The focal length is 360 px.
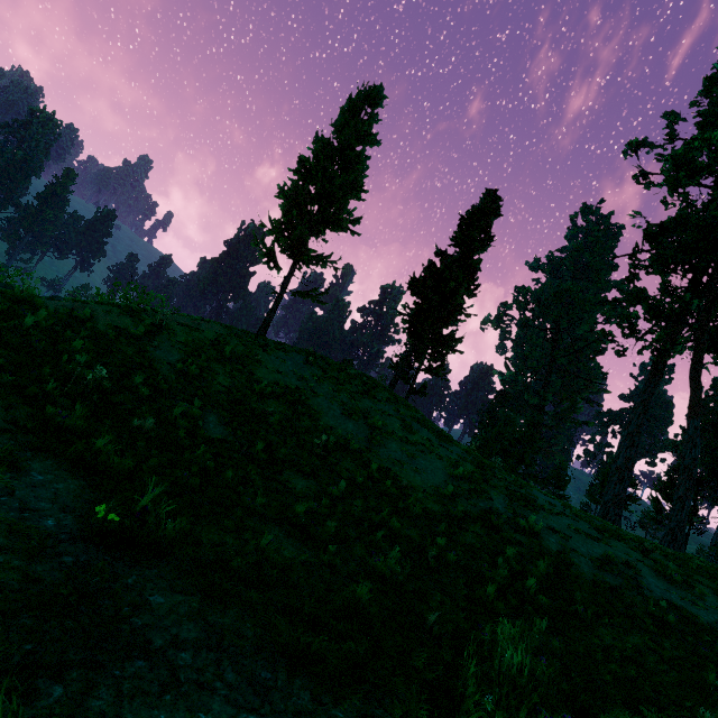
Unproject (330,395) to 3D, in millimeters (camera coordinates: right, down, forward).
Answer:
(-1210, 1542, 15180)

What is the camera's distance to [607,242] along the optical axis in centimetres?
6131

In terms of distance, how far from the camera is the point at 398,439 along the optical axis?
1441cm

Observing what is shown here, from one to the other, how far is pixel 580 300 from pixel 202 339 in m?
57.9

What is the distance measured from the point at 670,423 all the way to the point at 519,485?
242 ft

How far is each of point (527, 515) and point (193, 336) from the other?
13.6m

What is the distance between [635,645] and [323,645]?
21.2 feet

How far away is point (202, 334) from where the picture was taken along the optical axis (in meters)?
14.7

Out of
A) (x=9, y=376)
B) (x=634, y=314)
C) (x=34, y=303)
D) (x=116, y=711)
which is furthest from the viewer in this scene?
(x=634, y=314)

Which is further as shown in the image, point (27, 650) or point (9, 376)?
point (9, 376)

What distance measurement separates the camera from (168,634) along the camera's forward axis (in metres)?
2.20

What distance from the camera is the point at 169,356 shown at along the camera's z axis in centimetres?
1212

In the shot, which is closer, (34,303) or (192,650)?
(192,650)

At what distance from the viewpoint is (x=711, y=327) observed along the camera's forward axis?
25500 millimetres

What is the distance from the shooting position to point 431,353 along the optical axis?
32.9m

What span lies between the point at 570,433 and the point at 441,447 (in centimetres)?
7121

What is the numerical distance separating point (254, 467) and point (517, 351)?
6624 cm

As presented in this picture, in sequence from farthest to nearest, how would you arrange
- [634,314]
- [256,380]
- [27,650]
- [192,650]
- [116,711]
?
1. [634,314]
2. [256,380]
3. [192,650]
4. [27,650]
5. [116,711]

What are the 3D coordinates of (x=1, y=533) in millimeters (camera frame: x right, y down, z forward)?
(-2502, 1221, 2514)

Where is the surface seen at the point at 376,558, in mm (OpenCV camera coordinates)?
(262, 3005, 5418)

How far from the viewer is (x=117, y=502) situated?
3340mm

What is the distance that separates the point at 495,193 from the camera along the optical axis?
83.7 ft

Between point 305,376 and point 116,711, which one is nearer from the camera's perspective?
point 116,711
